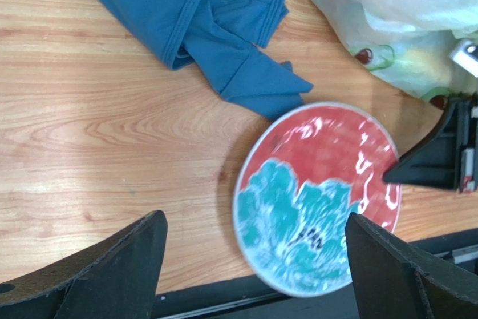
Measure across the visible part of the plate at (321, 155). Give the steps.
Actual size ≈ 21.7 cm
Edge pixels: (254, 270), (378, 122)
Apparent size = √((378 - 254)² + (270 - 122)²) = 193 px
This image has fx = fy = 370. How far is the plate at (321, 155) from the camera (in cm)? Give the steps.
Distance = focal length · actual size / apparent size = 370 · 21.7 / 193 = 41.6 cm
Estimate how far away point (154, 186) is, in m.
0.362
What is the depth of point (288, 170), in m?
0.407
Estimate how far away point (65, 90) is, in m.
0.319
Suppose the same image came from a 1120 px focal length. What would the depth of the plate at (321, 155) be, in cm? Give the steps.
Distance = focal length · actual size / apparent size = 1120 · 21.7 / 193 = 125.9 cm
